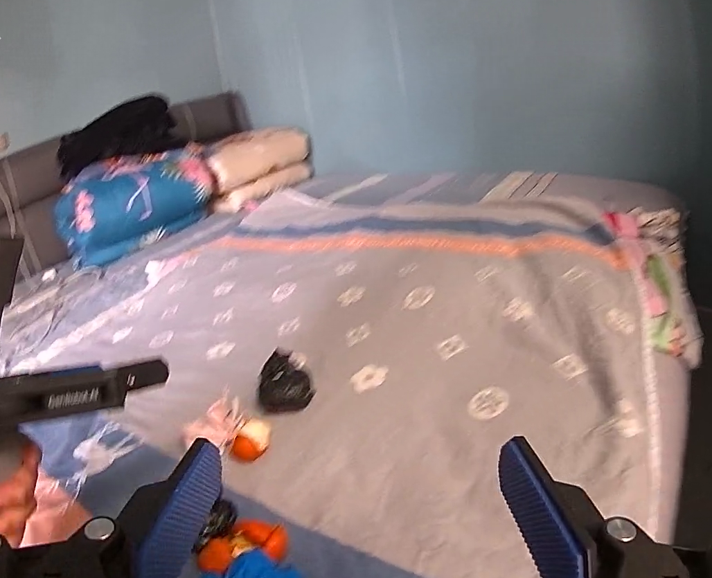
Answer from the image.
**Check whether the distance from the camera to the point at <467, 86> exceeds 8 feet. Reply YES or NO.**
NO

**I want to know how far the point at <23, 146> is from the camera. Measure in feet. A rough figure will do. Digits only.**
5

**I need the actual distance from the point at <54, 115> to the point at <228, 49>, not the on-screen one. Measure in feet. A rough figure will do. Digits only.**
4

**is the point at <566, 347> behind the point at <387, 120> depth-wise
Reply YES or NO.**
NO

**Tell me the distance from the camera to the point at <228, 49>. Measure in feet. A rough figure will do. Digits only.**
8

